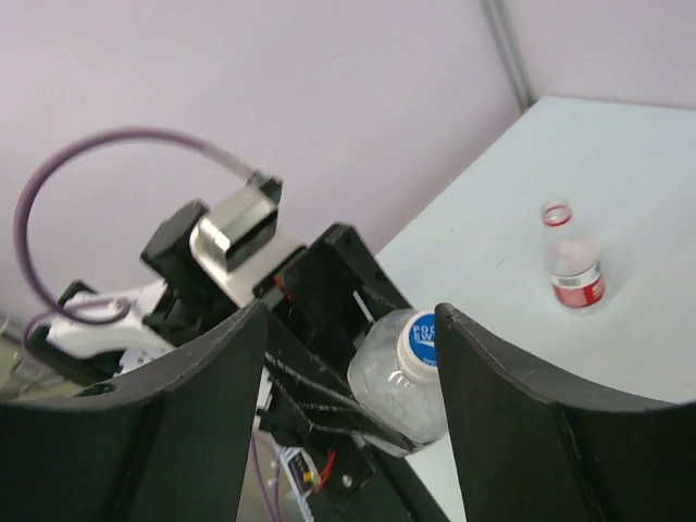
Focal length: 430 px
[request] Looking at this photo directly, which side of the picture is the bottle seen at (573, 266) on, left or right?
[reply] Right.
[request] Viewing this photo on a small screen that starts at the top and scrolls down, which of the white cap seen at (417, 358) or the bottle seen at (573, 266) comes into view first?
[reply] The bottle.
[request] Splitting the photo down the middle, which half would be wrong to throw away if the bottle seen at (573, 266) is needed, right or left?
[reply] Right.
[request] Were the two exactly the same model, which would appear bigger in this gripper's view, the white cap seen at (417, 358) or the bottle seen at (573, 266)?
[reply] The white cap.
